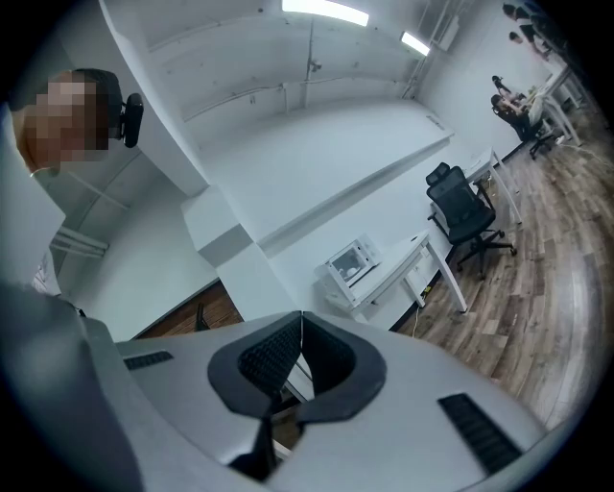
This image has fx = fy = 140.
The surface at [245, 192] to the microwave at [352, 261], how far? 1175 millimeters.
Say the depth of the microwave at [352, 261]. 1111 millimeters.
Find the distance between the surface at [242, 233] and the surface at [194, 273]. 620 millimeters.
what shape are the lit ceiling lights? they're long, thin rectangles.
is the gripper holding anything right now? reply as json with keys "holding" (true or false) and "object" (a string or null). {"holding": false, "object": null}
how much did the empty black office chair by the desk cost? i can't tell what the chair cost just from a photo.
